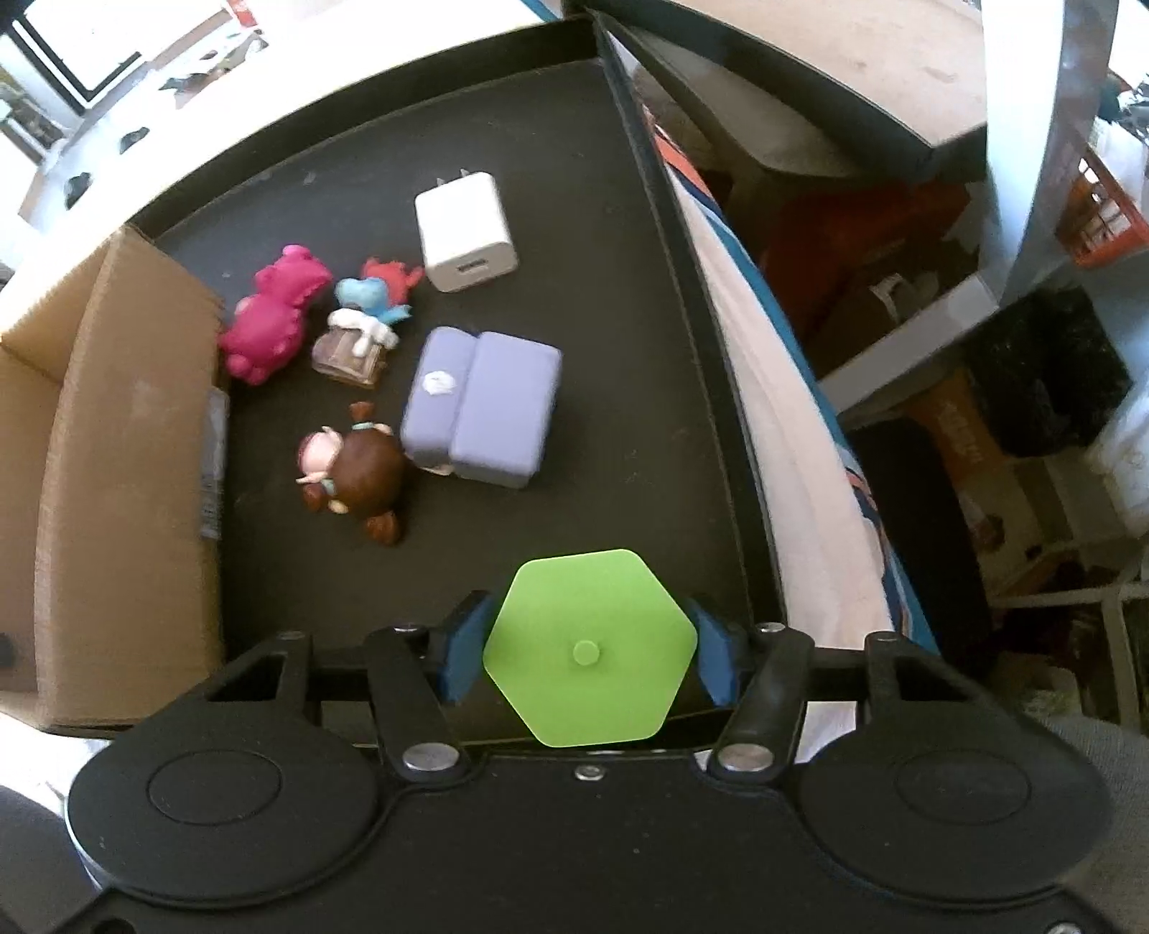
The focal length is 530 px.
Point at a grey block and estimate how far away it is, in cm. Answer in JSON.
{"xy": [508, 396], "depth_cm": 16.4}
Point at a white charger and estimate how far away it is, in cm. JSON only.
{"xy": [464, 235], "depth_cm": 20.3}
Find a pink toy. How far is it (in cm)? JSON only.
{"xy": [265, 335], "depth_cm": 20.0}
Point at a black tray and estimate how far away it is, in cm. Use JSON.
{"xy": [648, 465], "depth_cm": 19.3}
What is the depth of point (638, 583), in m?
0.122
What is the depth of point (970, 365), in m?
0.415
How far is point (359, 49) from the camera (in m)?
0.289
